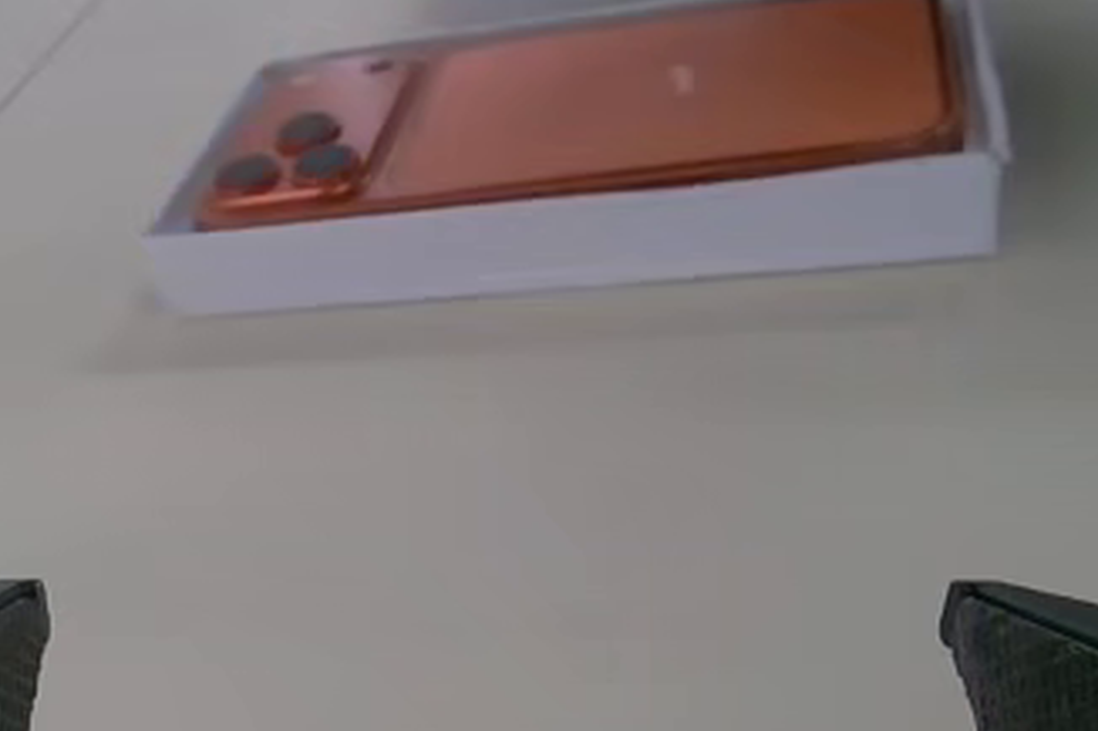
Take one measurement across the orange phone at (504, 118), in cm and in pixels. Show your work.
Physical size ≈ 15.9 cm
Edges: (215, 154), (954, 63)
Apparent size = √((954 - 215)² + (154 - 63)²) = 745 px
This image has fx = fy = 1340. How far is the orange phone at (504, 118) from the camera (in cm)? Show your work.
Depth = focal length · physical size / apparent size = 1340 · 15.9 / 745 = 28.6 cm
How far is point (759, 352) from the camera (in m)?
0.237
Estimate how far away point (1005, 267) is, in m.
0.236
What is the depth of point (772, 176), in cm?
24.5
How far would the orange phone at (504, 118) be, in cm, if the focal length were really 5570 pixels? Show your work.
Depth = focal length · physical size / apparent size = 5570 · 15.9 / 745 = 118.9 cm
